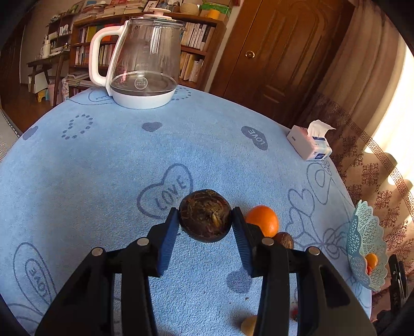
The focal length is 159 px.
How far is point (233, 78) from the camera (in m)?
1.123
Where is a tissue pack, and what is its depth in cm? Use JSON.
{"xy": [310, 143], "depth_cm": 31.9}
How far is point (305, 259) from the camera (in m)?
0.059
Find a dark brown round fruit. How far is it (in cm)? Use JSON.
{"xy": [205, 216], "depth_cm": 10.5}
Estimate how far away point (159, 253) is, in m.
0.067
